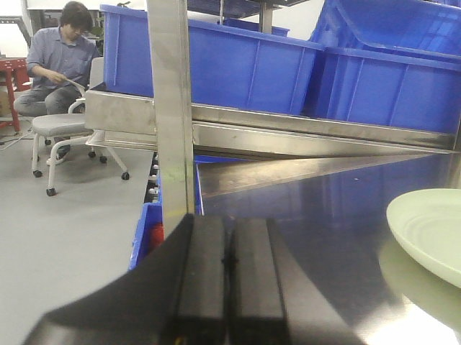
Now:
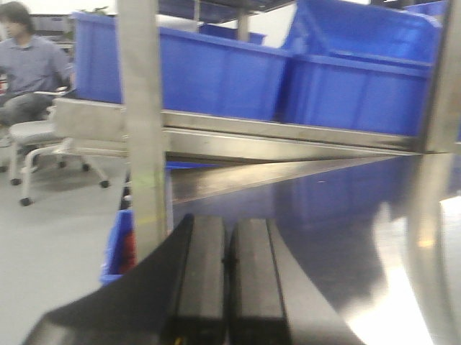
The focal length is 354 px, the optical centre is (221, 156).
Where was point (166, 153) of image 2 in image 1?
[195, 147]
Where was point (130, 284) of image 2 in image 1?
on the gripper
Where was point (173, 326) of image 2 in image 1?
on the gripper
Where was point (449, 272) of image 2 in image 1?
out of view
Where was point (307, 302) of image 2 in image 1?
on the gripper
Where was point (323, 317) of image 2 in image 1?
on the gripper
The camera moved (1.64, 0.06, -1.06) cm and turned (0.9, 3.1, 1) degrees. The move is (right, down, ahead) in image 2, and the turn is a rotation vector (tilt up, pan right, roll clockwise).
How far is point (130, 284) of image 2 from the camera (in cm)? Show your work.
In image 1: it moves with the camera, so can't triangulate
Depth by eye: about 7.6 cm
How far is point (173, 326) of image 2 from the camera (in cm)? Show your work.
In image 1: it moves with the camera, so can't triangulate
Depth by eye: about 6.7 cm
